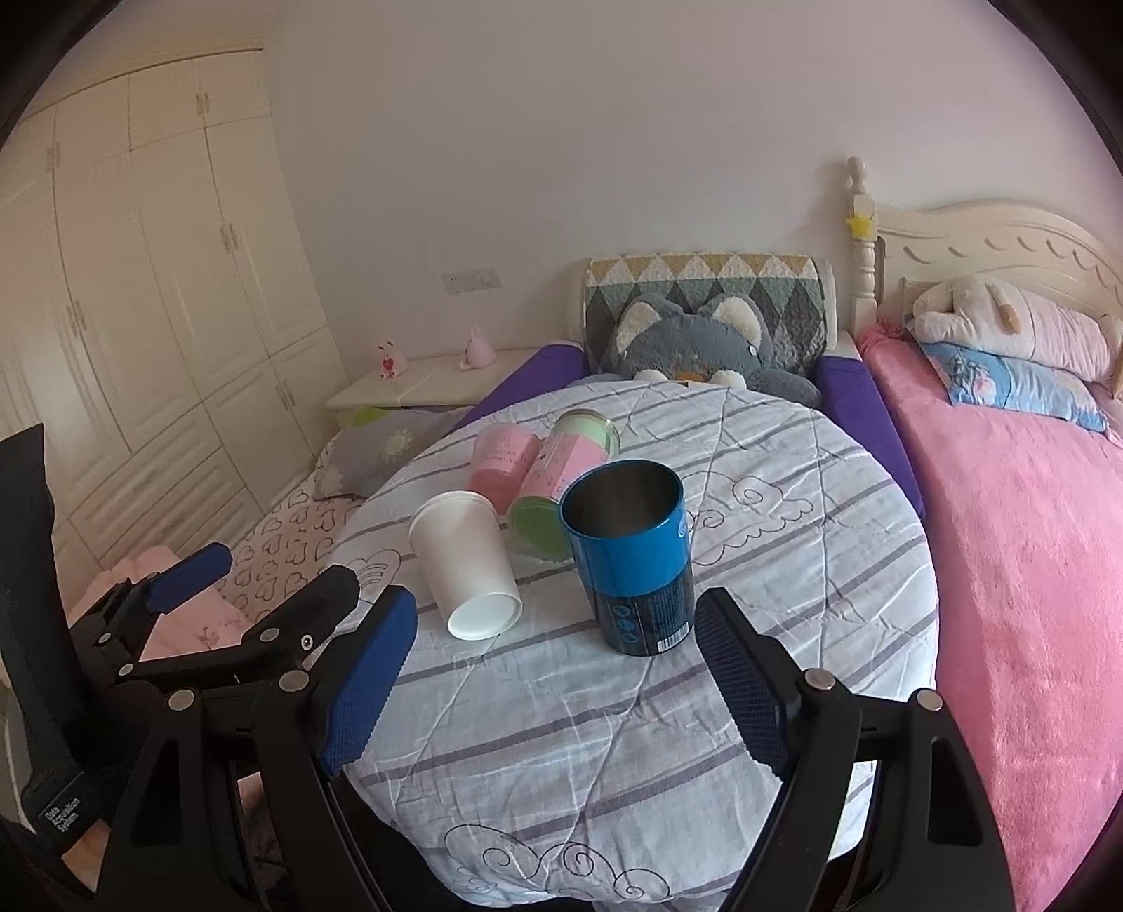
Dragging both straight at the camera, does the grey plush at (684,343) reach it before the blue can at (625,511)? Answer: No
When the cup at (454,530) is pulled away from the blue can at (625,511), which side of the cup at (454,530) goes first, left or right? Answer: Left
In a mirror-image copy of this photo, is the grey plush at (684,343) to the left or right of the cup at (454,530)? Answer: Left
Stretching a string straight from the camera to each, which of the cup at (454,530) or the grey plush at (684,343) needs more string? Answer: The grey plush
